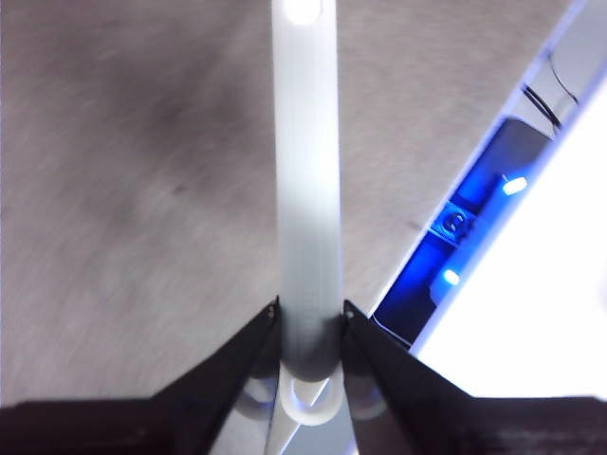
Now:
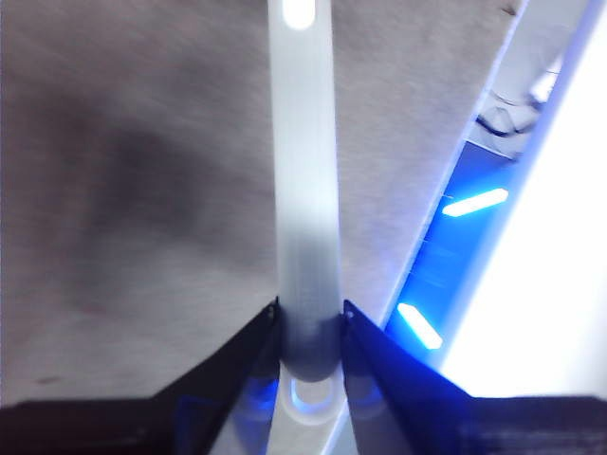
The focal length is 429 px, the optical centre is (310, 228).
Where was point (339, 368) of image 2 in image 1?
moved
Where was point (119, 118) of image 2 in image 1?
out of view
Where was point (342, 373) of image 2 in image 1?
moved
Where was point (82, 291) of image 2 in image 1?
[214, 122]
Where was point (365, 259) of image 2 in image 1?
[448, 133]
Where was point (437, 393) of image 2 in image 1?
on the gripper
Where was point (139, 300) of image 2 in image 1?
[257, 136]
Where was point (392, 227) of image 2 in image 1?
[476, 109]
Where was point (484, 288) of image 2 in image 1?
[548, 175]
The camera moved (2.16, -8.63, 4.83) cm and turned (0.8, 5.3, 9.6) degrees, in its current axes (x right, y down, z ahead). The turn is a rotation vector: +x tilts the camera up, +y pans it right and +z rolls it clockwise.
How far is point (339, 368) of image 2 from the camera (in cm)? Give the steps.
Match in image 1: it moved, so can't triangulate
Depth ≈ 12.1 cm
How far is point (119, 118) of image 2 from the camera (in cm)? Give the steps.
Match in image 1: out of view, so can't triangulate
Depth ≈ 23.3 cm
